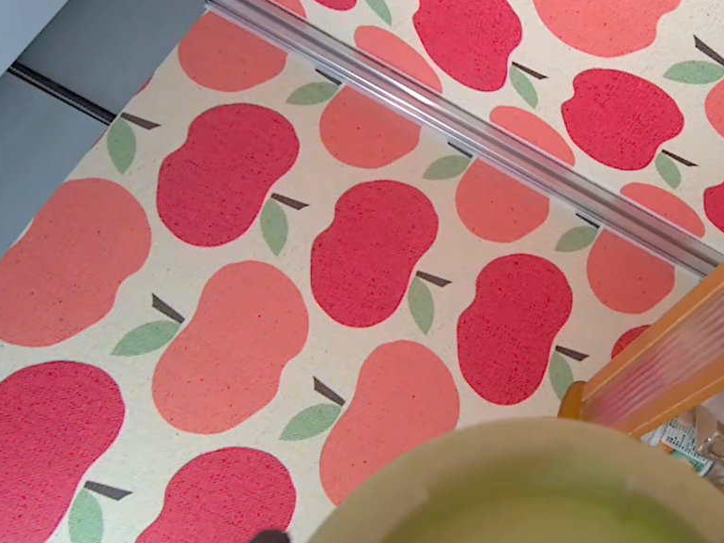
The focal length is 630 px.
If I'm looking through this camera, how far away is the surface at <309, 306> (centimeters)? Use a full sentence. The distance from the camera to the surface at <309, 306> is 83.5 cm.
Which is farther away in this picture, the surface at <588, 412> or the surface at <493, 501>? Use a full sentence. In this photo, of the surface at <588, 412> and the surface at <493, 501>, the more distant one is the surface at <588, 412>.
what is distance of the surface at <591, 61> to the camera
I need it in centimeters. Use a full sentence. Measured from the camera, the surface at <591, 61> is 61.9 cm away.
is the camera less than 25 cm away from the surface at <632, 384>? No
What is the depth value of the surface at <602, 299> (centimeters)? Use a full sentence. From the lens, the surface at <602, 299> is about 81.8 cm away.
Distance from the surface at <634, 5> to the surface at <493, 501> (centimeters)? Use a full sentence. The vector from the surface at <493, 501> to the surface at <634, 5> has a length of 54.6 cm.
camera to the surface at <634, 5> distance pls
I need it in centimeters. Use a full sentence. The image puts the surface at <634, 5> at a depth of 51.9 cm.
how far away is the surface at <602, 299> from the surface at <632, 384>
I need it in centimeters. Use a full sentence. The direct distance between the surface at <632, 384> and the surface at <602, 299> works out to 30.3 cm.
